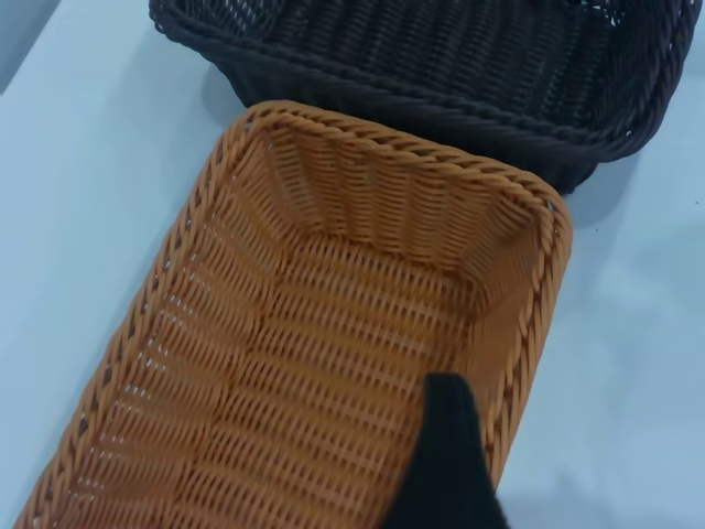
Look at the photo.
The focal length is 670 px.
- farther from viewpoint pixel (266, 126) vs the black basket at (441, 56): the black basket at (441, 56)
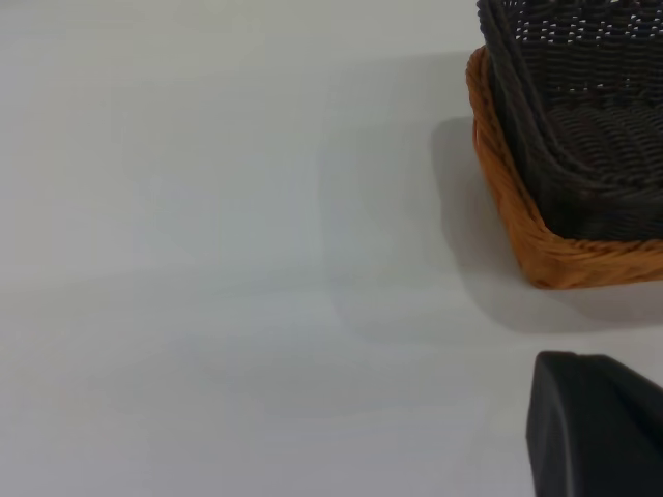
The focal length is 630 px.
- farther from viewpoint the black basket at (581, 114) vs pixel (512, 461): the black basket at (581, 114)
